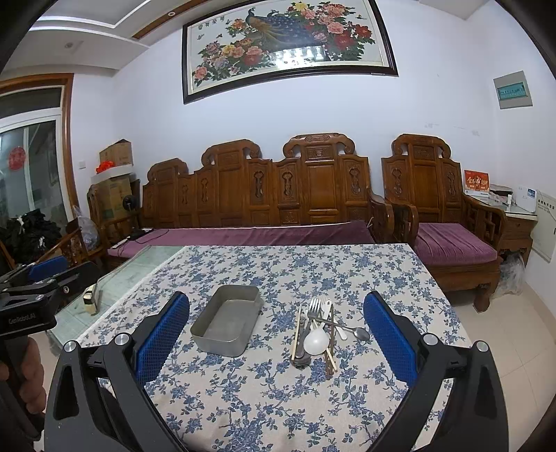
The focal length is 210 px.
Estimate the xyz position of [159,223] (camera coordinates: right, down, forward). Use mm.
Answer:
(-1155, -109, 1883)

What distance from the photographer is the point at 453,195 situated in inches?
46.88

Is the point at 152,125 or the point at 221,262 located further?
the point at 152,125

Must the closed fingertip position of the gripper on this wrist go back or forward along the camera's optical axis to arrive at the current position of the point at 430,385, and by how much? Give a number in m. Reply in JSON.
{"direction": "back", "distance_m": 0.087}

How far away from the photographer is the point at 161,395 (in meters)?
0.29

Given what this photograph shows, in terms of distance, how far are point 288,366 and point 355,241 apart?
2.997 ft

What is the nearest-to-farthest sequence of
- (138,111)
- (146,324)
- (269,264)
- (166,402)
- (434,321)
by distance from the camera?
(146,324), (166,402), (434,321), (269,264), (138,111)

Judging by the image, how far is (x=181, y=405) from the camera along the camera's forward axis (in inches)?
10.98

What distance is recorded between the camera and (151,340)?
70 millimetres

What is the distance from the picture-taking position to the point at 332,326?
18.05 inches

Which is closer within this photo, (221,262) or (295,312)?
(295,312)

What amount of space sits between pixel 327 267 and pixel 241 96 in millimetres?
1487

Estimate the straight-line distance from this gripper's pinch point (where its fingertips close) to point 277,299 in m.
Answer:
0.48

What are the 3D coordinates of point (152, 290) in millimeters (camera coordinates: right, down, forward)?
(-455, 205, 670)

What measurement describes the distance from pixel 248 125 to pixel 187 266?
1.21m

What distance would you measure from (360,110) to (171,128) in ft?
5.40

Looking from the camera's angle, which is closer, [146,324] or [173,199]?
[146,324]

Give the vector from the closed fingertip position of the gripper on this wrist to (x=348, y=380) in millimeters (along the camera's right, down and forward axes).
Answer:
(134, 237, 188)

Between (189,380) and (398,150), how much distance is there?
66.53 inches

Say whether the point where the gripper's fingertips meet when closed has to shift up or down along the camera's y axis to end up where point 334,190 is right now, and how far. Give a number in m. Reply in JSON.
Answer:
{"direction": "up", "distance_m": 0.347}

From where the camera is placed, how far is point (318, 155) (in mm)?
1446

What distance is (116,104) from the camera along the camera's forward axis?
5.592ft

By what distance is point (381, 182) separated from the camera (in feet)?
4.64

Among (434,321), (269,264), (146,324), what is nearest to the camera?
(146,324)

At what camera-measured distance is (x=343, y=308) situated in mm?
518

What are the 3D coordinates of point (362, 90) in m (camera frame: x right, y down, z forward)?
(0.630, -1.056, 1.220)

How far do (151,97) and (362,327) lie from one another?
2495 millimetres
